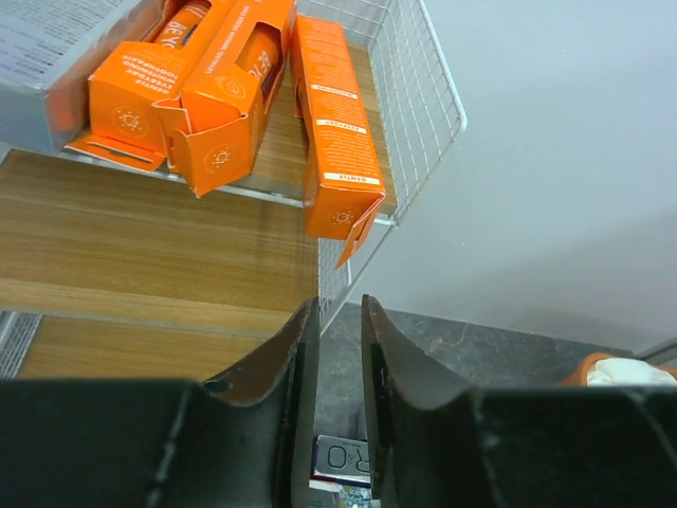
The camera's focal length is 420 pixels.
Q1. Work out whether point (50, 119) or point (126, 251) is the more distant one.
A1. Point (126, 251)

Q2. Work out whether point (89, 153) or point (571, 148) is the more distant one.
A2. Point (571, 148)

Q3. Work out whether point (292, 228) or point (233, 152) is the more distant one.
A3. Point (292, 228)

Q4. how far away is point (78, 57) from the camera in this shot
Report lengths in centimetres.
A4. Approximately 17.8 centimetres

